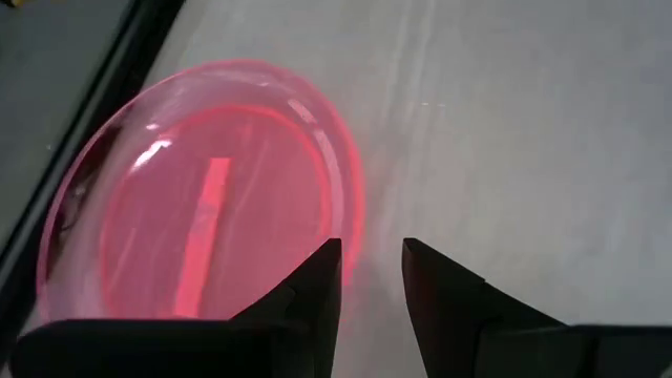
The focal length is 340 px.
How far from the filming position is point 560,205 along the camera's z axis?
0.407ft

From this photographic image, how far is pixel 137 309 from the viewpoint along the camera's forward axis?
0.156 meters

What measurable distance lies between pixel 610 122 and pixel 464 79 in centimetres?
5.8

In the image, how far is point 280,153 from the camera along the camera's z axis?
163mm

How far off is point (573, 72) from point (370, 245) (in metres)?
0.110

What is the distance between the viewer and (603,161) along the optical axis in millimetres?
125

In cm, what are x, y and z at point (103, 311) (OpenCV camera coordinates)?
(-11.3, 5.7, 16.1)

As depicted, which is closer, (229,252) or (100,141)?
(229,252)

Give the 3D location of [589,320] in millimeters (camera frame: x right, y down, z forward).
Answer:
(83, 42, 111)

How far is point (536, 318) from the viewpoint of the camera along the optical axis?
2.31 inches

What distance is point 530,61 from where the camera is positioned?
145 millimetres

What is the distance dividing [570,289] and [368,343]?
0.240 feet

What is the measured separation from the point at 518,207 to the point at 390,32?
0.343 ft

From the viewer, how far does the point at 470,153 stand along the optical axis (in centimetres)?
13.9

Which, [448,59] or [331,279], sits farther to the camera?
[448,59]

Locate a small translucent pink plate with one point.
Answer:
(200,200)

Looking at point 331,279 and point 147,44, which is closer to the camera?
point 331,279

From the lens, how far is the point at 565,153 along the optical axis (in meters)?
0.129
